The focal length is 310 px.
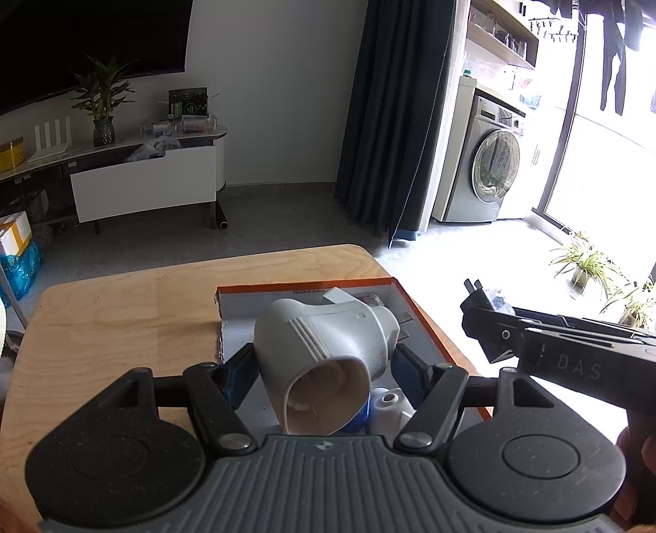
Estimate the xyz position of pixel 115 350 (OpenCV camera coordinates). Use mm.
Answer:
(-243, 81, 286)

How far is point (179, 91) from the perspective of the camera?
1079 mm

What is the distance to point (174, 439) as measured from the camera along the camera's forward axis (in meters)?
0.06

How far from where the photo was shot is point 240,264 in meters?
0.46

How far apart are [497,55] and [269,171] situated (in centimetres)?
208.7

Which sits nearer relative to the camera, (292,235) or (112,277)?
(112,277)

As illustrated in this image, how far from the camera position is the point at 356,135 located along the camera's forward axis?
1418mm

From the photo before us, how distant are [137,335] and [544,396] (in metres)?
0.38

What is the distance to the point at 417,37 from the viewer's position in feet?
3.00

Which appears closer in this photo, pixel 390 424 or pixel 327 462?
pixel 327 462

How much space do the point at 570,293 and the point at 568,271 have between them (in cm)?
16.7

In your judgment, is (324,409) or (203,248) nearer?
(324,409)

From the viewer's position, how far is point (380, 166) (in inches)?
51.23

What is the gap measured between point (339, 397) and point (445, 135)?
1409mm

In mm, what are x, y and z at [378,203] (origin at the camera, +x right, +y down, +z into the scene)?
(244, -365, 1406)

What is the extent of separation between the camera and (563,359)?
92 mm

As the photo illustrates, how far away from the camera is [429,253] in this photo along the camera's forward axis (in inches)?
54.44

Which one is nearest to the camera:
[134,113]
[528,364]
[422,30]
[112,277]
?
[528,364]

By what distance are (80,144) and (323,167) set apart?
133.8 centimetres

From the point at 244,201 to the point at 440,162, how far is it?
3.334 feet

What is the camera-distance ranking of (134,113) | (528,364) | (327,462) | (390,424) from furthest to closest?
1. (134,113)
2. (390,424)
3. (528,364)
4. (327,462)

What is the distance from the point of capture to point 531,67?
5.288 ft

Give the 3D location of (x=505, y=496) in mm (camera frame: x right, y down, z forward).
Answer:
(32, 39, 38)
